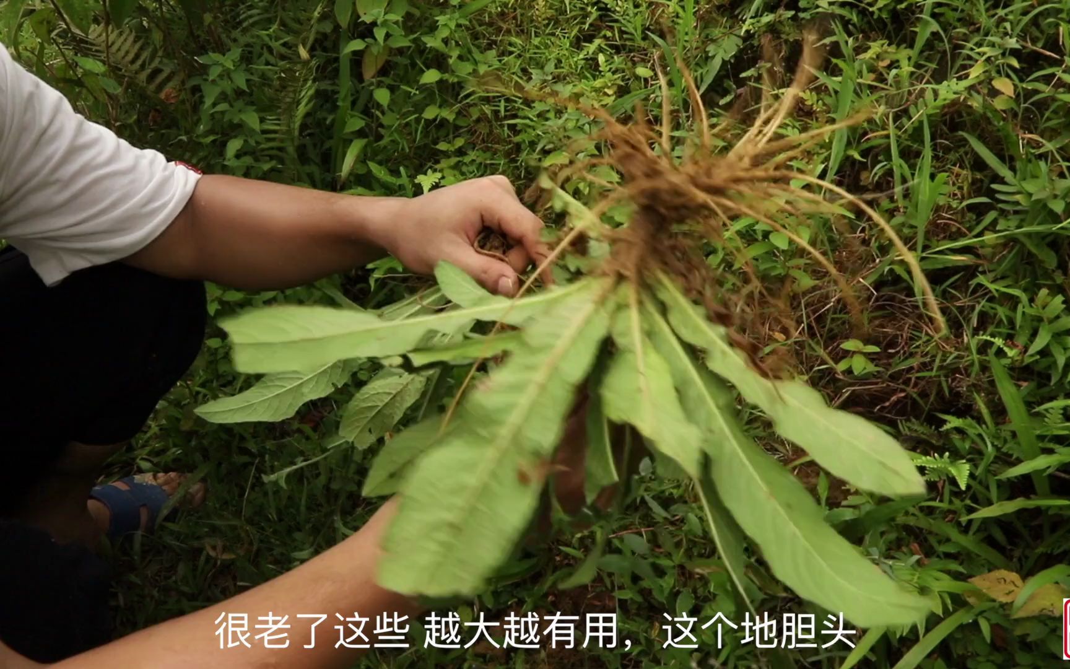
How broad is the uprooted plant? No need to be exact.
17 inches
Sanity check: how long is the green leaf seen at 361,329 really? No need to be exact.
9 inches
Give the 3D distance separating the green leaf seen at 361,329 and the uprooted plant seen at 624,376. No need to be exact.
6 inches
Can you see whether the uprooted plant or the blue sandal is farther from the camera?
the blue sandal
